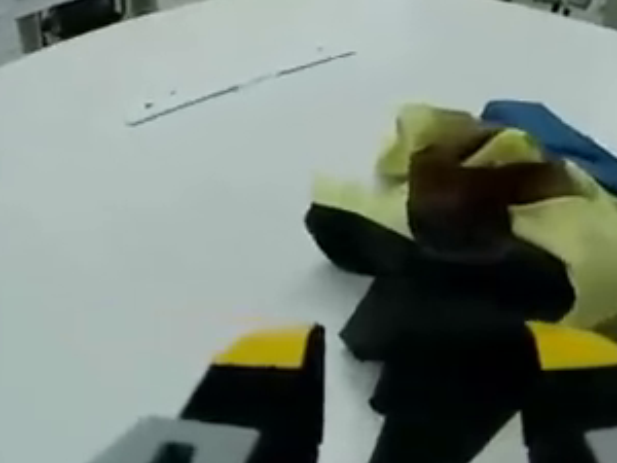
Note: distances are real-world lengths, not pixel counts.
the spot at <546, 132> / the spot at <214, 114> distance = 31 centimeters
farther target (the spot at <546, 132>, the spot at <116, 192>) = the spot at <116, 192>
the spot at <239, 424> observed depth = 8 centimeters
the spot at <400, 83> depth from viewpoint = 43 centimeters
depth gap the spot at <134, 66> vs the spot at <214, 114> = 16 centimeters
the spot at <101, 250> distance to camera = 27 centimeters
